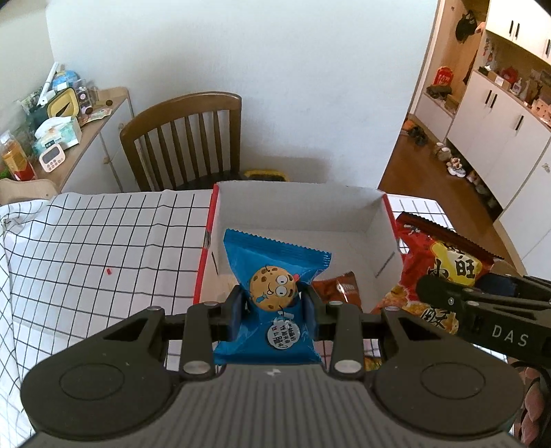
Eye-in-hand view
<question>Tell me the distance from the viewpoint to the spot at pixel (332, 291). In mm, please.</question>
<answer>355 mm</answer>
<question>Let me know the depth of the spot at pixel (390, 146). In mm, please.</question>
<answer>1233 mm</answer>
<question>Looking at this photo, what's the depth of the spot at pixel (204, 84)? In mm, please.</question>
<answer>904 mm</answer>
